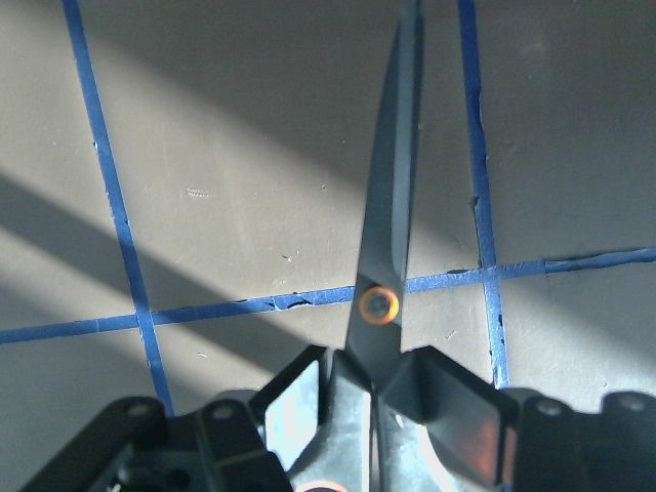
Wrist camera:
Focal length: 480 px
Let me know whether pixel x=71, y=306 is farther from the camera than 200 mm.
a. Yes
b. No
a
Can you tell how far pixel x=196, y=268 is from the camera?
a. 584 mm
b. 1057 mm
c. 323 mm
c
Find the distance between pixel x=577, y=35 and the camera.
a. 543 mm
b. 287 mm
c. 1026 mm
b
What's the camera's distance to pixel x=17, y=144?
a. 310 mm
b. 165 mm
a
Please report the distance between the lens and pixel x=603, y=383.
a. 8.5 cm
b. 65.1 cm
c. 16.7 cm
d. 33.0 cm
d
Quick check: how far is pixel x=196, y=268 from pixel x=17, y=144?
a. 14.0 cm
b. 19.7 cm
a
